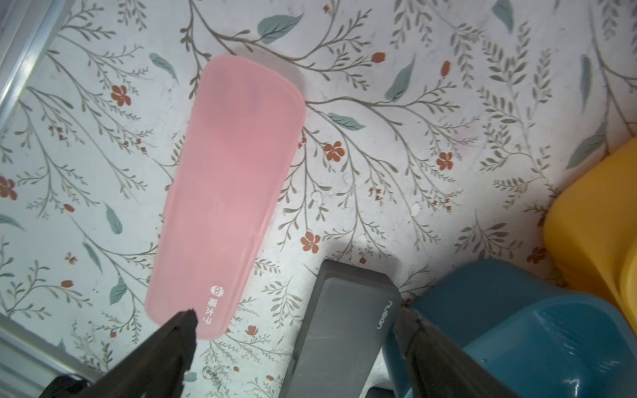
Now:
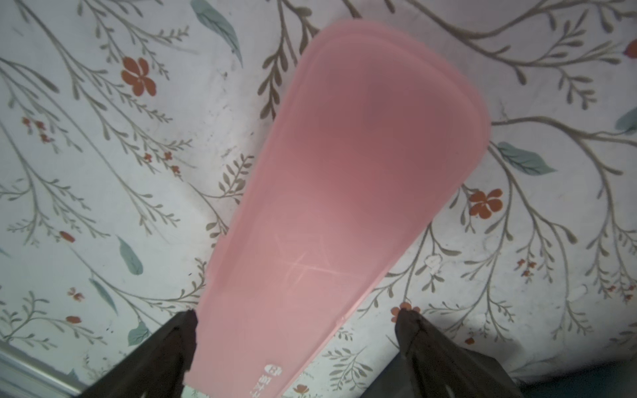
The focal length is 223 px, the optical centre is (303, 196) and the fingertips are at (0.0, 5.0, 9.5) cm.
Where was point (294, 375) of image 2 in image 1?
[235, 297]
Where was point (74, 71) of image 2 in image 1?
[83, 95]
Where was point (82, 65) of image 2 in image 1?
[88, 92]
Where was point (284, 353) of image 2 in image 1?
[223, 273]
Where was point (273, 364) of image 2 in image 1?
[217, 285]
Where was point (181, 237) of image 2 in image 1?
[148, 198]
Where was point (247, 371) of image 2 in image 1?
[199, 295]
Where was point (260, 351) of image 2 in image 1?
[206, 274]
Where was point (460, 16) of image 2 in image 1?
[285, 50]
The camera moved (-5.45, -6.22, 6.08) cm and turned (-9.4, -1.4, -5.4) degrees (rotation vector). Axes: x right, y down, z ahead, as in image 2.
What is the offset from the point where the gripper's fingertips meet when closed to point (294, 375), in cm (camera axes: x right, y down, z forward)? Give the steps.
Same point in image 1: (235, 297)
Lens distortion: small
Corrected for the turn = (235, 297) rotated by (9.4, 1.4, 5.4) degrees = (238, 249)
Parallax in y = 249 - 375 = -126 px
Pixels from centre = 249 - 196 = 53 px
Depth = (focal length · move down - pixels from centre · move ahead) / parallax = (223 · (-6.22) - 53 · 6.08) / (-126) = (-1387.06 - 322.24) / (-126) = -1709.3 / (-126) = 13.6 cm
Right of the camera ≈ -0.5 cm
Down from the camera ≈ 10.3 cm
Offset = (right, down, depth) - fingertips = (-0.5, 10.3, 13.6) - (0.0, 5.0, 9.5) = (-0.5, 5.3, 4.1) cm
Is that point where the fingertips would close? no
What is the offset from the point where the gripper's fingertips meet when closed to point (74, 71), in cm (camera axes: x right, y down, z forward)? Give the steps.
Same point in image 1: (83, 95)
Lens distortion: small
Corrected for the turn = (83, 95) rotated by (9.4, 1.4, 5.4) degrees = (85, 28)
Parallax in y = 28 - 71 = -43 px
Pixels from centre = 28 - 196 = -168 px
Depth = (focal length · move down - pixels from centre · move ahead) / parallax = (223 · (-6.22) - (-168) · 6.08) / (-43) = (-1387.06 - (-1021.44)) / (-43) = -365.62 / (-43) = 8.5 cm
Right of the camera ≈ -8.8 cm
Down from the camera ≈ -4.5 cm
Offset = (right, down, depth) - fingertips = (-8.8, -4.5, 8.5) - (0.0, 5.0, 9.5) = (-8.8, -9.5, -1.0) cm
Is that point where the fingertips would close? no
